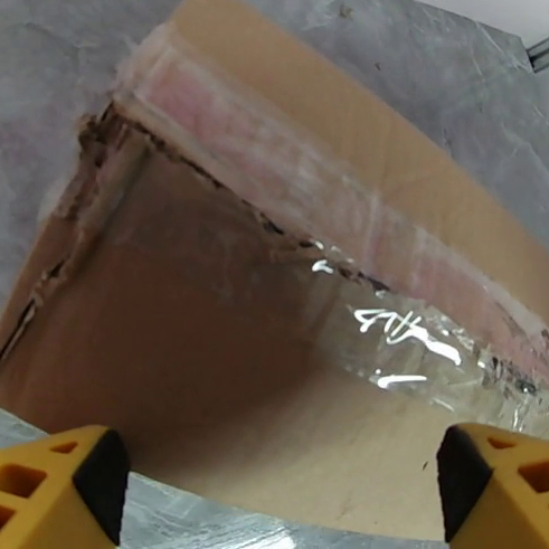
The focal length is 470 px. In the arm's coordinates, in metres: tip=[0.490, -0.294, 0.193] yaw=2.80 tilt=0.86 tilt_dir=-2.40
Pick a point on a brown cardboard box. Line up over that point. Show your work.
Brown cardboard box: at (230, 408)
Going straight down, the gripper lands at: (259, 435)
Error right in the image ≈ -0.008 m
Error up in the image ≈ 0.008 m
Image right, in the arm's axes = (cos(yaw), sin(yaw)) = (cos(2.80), sin(2.80)) = (-0.942, 0.335)
Image up, in the arm's axes = (-sin(yaw), cos(yaw)) = (-0.335, -0.942)
Move = error right * image right + error up * image up = -0.008 * (-0.942, 0.335) + 0.008 * (-0.335, -0.942) = (0.005, -0.010) m
New position = tip + move = (0.490, -0.294) + (0.005, -0.010) = (0.495, -0.304) m
Length of the move = sqrt(0.005^2 + (-0.010)^2) = 0.011 m
Lined up to begin with (within 0.02 m)? 0.011 < 0.02, so yes
